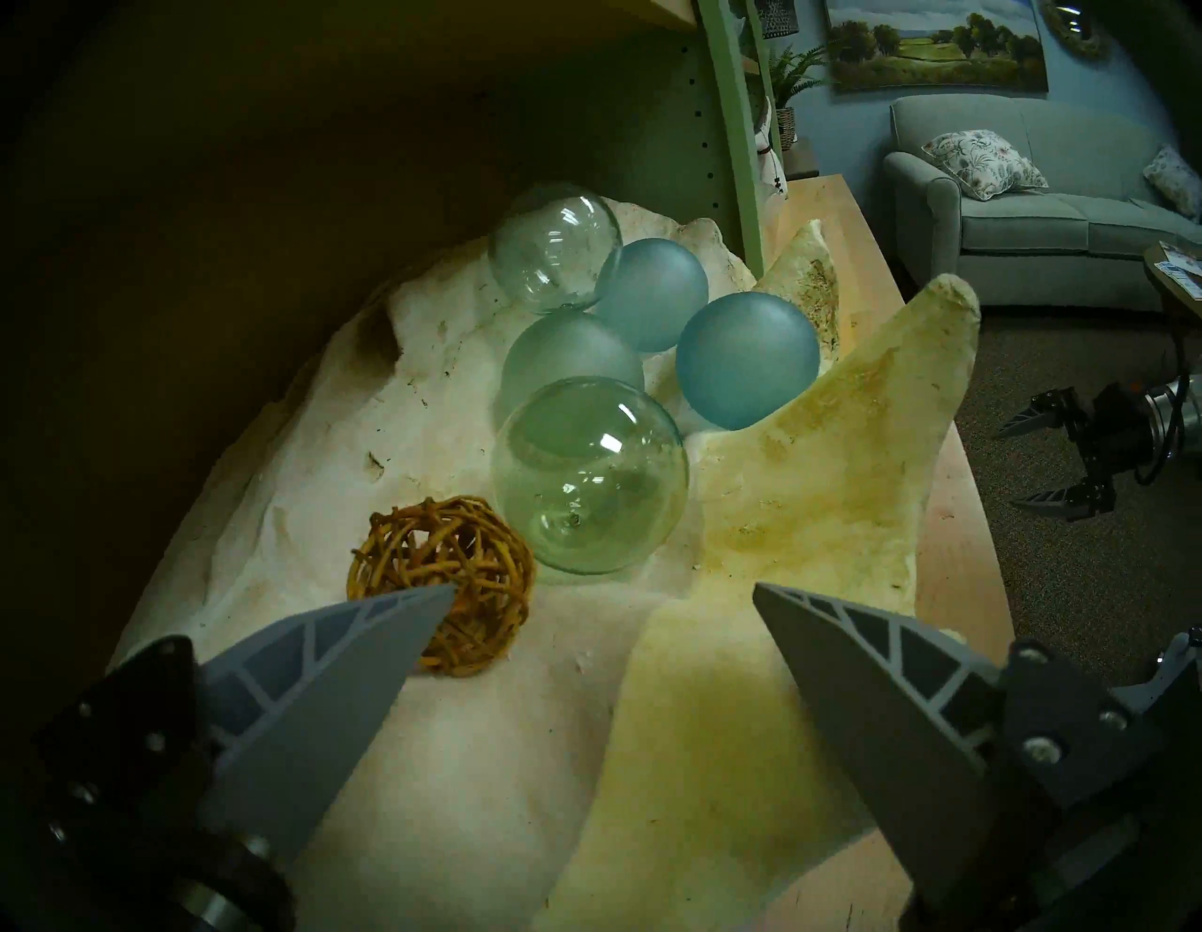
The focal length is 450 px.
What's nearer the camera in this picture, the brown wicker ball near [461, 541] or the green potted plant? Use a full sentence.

Of the green potted plant and the brown wicker ball near [461, 541], the one nearer the lens is the brown wicker ball.

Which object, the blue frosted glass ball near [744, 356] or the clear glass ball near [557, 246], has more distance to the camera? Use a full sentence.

Depth comparison of the blue frosted glass ball near [744, 356] and the clear glass ball near [557, 246]: the farther is the clear glass ball.

